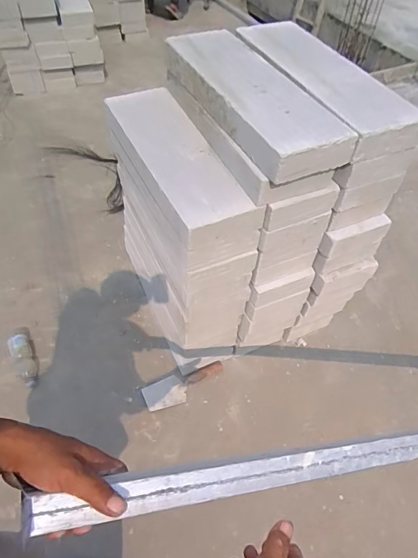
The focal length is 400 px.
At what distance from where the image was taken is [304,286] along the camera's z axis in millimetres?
1252

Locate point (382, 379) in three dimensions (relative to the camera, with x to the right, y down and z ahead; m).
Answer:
(0.651, 0.378, 1.529)

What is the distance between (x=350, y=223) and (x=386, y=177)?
15.7 cm

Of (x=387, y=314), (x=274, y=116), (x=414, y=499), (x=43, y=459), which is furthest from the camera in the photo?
(x=387, y=314)

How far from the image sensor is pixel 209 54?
1106 mm

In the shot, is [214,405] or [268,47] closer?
[268,47]

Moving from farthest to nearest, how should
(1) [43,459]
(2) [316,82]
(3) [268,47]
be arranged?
(3) [268,47], (2) [316,82], (1) [43,459]

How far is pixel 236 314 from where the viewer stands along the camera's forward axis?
1.272 metres

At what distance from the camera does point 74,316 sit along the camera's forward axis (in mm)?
1663

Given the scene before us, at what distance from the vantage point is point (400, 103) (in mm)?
926

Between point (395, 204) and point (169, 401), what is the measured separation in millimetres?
1468

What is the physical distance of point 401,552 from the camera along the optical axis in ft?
3.870

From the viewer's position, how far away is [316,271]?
1218 millimetres

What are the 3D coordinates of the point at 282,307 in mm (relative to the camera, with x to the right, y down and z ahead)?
(233, 91, 1286)

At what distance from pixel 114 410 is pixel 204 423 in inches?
12.59

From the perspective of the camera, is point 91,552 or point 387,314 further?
point 387,314

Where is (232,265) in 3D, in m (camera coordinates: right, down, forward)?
(0.061, -0.035, 1.053)

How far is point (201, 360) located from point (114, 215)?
93.6 cm

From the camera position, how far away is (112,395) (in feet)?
4.797

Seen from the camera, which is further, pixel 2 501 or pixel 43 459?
pixel 2 501

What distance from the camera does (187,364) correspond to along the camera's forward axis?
4.848ft

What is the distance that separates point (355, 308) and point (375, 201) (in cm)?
71.0

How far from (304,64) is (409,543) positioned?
1.378 m
